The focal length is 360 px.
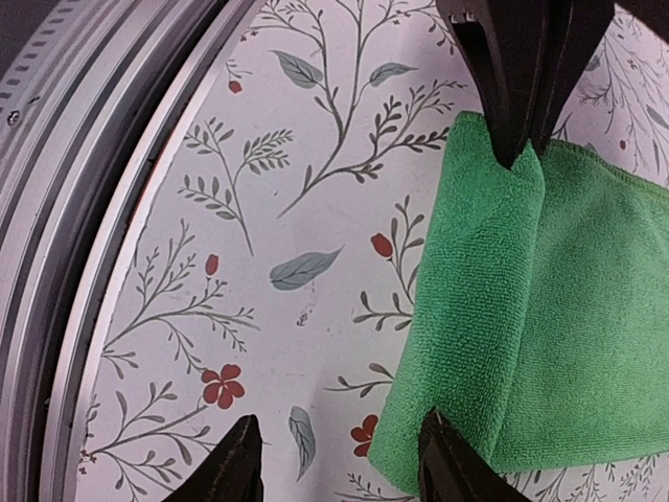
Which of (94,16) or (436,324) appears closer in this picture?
(436,324)

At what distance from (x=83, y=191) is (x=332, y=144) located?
0.408ft

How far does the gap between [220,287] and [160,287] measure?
0.027 meters

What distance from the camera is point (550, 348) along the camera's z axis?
125 millimetres

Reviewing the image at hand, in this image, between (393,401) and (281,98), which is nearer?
(393,401)

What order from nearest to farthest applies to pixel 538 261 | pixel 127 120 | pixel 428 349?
pixel 428 349 → pixel 538 261 → pixel 127 120

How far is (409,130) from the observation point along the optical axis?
0.158 metres

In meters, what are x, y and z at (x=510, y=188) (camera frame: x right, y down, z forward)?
(0.065, -0.022, 0.120)

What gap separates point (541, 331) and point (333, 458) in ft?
0.324

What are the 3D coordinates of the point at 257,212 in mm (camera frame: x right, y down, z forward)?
(-32, -15, 145)

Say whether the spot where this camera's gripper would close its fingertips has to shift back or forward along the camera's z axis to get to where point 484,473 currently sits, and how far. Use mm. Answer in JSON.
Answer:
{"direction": "back", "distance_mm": 34}

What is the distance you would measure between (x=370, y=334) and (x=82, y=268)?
14.2cm

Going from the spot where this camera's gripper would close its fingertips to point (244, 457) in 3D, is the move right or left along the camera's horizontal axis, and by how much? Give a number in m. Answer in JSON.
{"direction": "left", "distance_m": 0.024}

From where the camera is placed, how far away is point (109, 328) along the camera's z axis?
0.428ft

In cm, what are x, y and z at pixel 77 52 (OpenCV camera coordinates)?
(-16.0, -12.1, 15.8)

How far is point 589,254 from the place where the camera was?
13.5 centimetres

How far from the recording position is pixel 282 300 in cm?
13.8

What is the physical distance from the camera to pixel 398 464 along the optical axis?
10.3 cm

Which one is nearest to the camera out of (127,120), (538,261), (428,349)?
(428,349)

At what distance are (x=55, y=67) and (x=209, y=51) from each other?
10.7 centimetres

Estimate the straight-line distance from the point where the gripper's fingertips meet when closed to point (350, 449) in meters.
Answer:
0.044

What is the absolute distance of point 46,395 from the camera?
12.7 centimetres

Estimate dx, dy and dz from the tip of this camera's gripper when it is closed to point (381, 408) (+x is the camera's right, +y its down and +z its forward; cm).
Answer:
(1.7, 1.1, 3.8)

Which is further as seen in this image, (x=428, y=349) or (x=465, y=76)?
(x=465, y=76)

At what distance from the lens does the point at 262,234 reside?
5.64 inches

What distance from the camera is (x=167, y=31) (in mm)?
165

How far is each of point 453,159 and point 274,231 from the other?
80 millimetres
